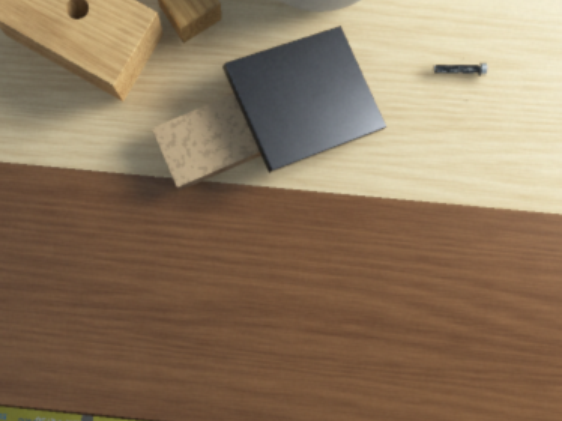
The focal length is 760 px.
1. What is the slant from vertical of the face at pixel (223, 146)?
90°
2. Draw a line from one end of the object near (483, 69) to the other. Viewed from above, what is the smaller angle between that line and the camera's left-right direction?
0°
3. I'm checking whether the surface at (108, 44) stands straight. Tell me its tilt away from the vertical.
90°
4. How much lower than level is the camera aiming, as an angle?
83°
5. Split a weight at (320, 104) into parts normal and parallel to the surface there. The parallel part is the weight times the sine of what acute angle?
17°
